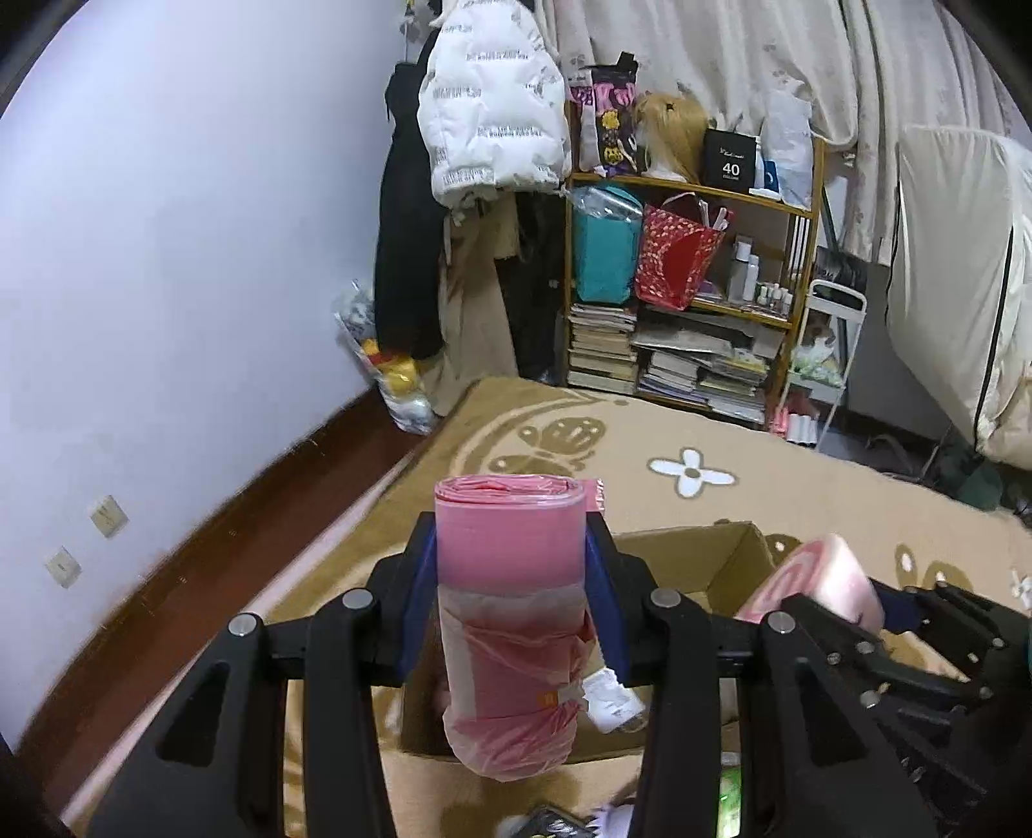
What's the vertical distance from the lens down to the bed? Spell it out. Thirty-two centimetres.
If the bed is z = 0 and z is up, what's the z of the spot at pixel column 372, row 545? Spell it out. Zero centimetres.
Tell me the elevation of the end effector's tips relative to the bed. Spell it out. Twenty-two centimetres.
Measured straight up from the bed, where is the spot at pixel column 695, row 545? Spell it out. Nine centimetres.
